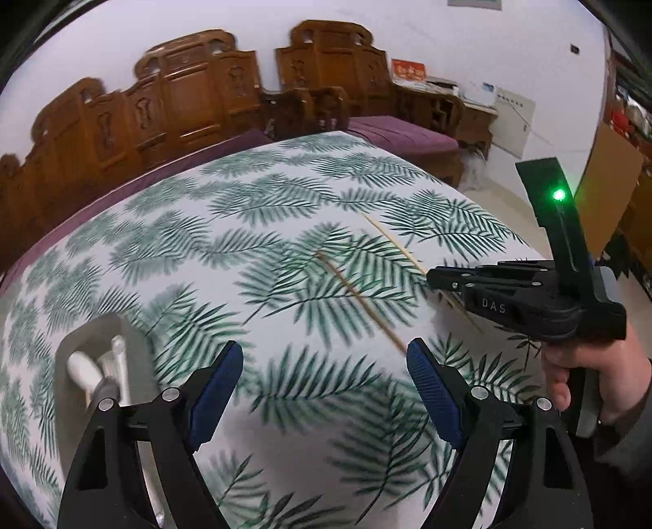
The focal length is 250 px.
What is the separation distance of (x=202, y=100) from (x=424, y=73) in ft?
4.595

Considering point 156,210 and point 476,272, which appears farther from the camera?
point 156,210

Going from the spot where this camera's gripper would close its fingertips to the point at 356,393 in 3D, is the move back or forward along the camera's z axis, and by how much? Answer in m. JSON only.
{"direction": "forward", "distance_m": 0.059}

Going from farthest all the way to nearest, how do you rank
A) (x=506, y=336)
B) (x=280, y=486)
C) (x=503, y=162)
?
(x=503, y=162) > (x=506, y=336) > (x=280, y=486)

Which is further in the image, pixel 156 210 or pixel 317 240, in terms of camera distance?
pixel 156 210

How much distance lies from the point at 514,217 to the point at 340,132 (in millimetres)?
1293

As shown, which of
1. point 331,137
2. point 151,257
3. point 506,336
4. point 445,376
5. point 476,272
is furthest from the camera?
point 331,137

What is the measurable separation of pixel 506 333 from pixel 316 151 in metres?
0.525

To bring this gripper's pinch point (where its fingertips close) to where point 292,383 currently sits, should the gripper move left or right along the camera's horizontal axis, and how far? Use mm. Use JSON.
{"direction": "left", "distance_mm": 27}

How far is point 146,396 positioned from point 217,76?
1.315 m

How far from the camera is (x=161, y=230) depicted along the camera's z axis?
0.350 m

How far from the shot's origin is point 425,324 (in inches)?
9.09

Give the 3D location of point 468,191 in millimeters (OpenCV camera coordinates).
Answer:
(958, -572, 1412)

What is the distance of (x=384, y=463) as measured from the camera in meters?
0.148

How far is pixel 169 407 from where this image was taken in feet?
0.210

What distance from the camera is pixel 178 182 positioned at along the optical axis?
0.477 meters

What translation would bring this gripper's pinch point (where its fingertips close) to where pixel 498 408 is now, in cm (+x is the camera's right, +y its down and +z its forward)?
(5.9, 1.0, -7.0)

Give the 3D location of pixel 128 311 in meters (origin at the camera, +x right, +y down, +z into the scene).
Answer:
(-0.251, 0.044, 0.244)

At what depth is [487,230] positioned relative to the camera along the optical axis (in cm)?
33.4

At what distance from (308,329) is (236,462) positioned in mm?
139

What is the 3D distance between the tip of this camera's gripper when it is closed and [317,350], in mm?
92

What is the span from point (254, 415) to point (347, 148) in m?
0.573

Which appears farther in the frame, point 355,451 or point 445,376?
point 355,451

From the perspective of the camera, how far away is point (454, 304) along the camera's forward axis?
0.244 metres

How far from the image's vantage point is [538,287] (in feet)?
0.355

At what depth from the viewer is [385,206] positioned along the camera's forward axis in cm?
36.7

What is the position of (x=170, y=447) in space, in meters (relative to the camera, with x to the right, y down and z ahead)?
(-0.044, 0.049, 0.048)
